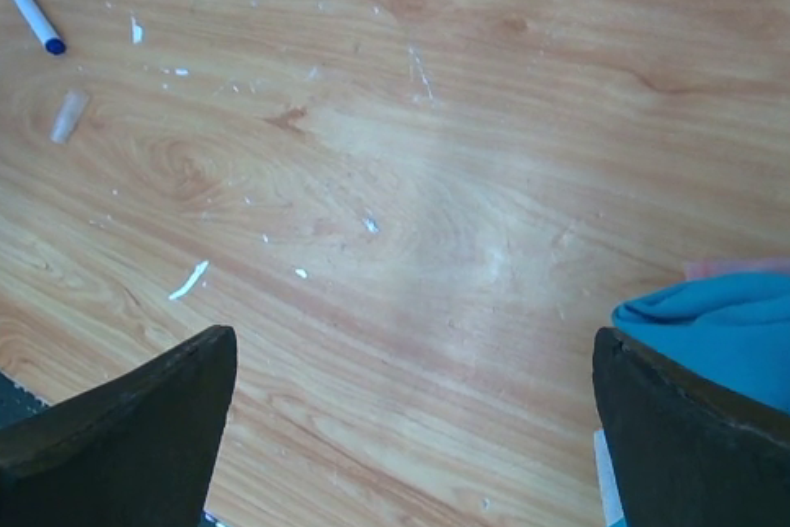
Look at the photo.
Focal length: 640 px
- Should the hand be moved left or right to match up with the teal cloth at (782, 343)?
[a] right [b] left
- [a]
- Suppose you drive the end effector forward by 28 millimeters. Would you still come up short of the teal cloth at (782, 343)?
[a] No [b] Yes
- [a]
